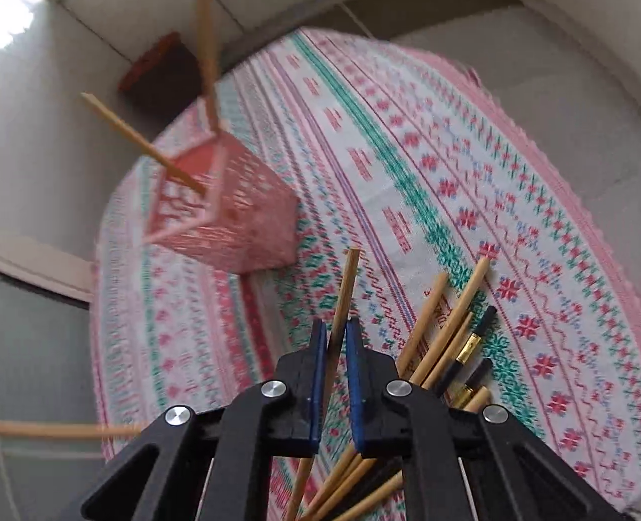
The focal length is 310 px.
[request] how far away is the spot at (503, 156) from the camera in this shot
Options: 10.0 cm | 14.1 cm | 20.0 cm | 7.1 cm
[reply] 20.0 cm
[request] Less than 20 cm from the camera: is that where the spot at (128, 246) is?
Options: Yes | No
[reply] No
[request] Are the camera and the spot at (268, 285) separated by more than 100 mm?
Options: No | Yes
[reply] Yes
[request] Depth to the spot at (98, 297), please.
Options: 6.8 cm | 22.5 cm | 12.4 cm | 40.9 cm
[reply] 40.9 cm
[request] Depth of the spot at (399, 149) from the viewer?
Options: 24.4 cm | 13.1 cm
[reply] 24.4 cm
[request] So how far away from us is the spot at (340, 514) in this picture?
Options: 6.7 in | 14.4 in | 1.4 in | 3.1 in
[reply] 6.7 in
